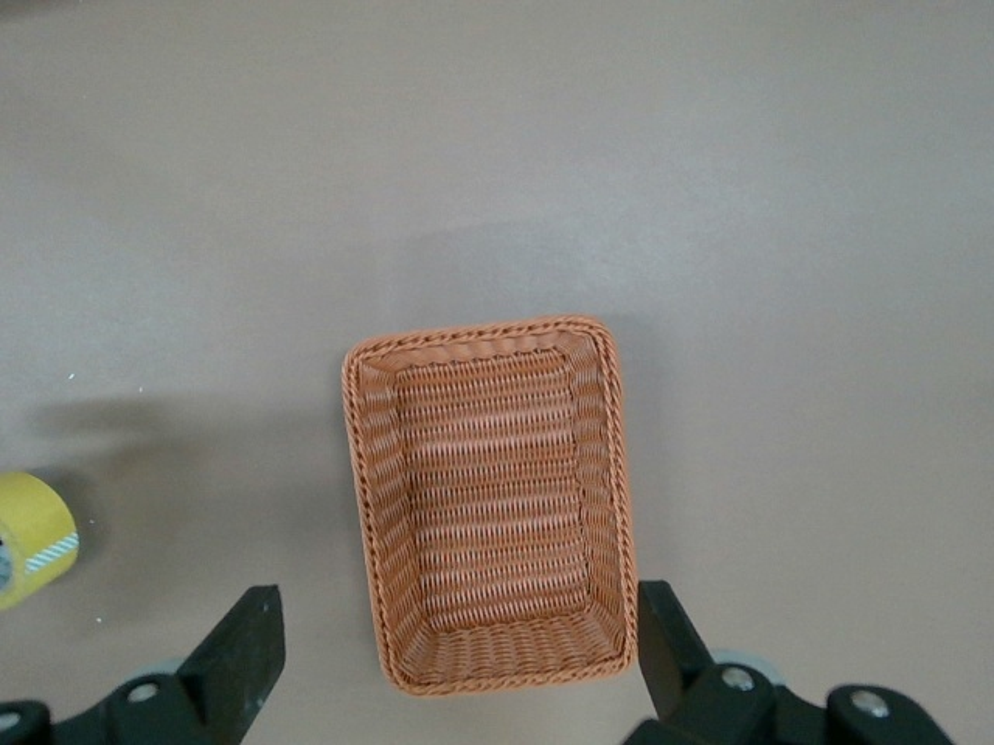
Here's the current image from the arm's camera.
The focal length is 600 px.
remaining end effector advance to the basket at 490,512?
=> 42.7 cm.
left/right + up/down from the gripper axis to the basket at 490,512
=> Right by 0.4 cm; down by 12.9 cm.
